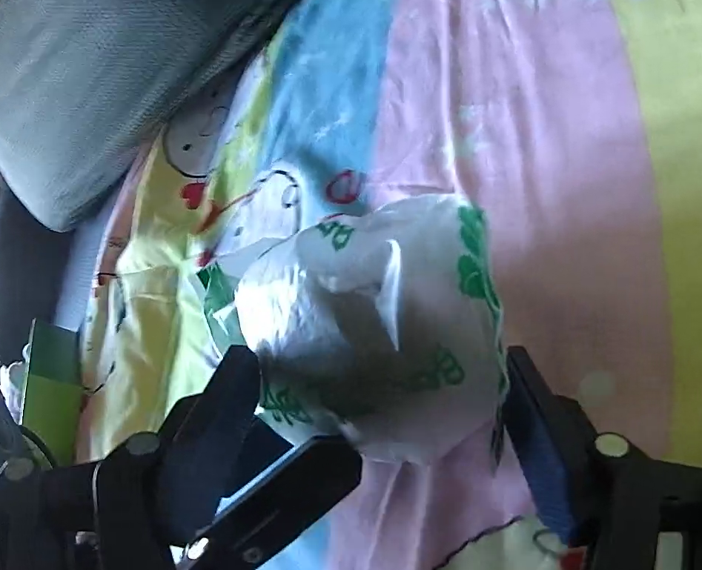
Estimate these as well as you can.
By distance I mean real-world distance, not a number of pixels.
| pixel (138, 187) → pixel (512, 30) length | 41 centimetres. |
| pixel (512, 30)-pixel (70, 215) closer to camera | Pixel (512, 30). |
| spatial distance pixel (70, 215) to pixel (369, 25) | 60 centimetres. |
| excess range of pixel (186, 162) relative to pixel (369, 25) | 17 centimetres. |
